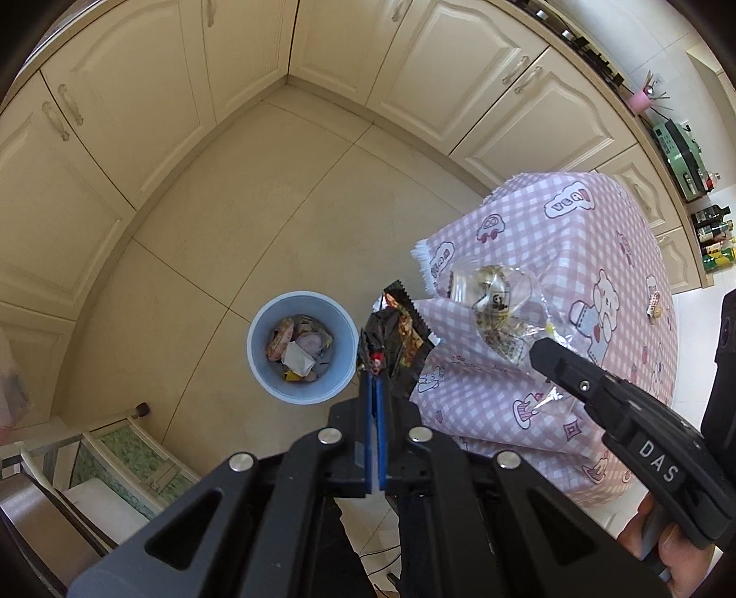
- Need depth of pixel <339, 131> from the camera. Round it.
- 99 cm.
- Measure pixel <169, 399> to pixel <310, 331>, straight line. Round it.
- 52 cm.
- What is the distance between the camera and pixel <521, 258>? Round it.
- 34 cm.
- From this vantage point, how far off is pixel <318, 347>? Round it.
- 78 cm.
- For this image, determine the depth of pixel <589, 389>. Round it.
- 10 cm.
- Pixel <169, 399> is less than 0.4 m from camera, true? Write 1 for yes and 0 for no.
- 0
